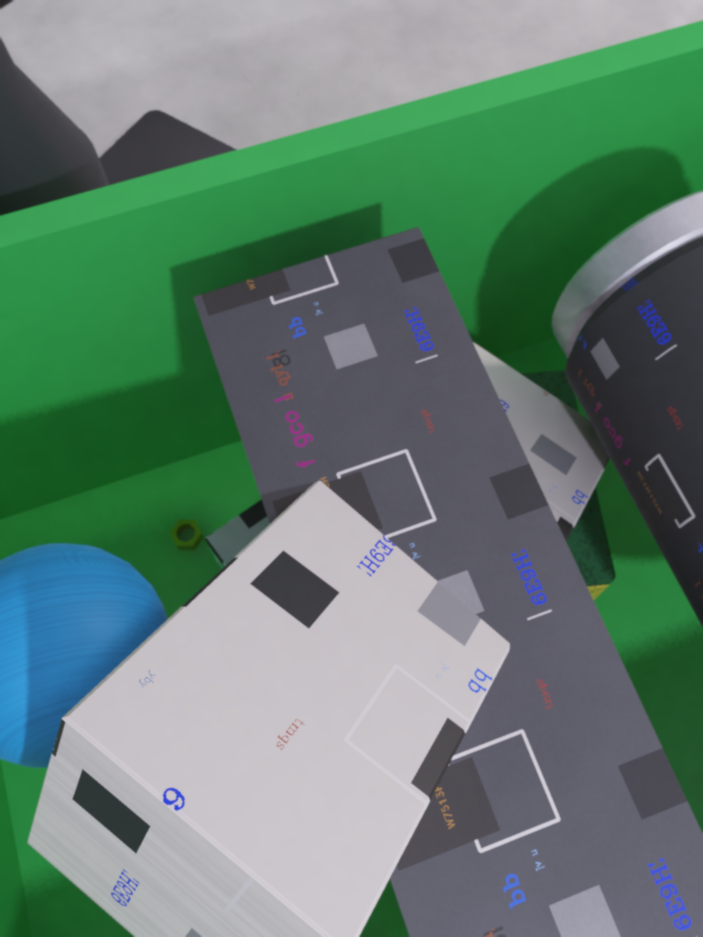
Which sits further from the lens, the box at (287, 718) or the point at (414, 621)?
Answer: point at (414, 621)
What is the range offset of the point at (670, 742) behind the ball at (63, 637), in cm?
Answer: 14.3
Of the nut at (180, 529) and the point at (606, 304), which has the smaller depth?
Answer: point at (606, 304)
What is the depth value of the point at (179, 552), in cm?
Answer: 37.7
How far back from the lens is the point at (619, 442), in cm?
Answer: 25.3
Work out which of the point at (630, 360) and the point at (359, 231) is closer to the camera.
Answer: point at (630, 360)
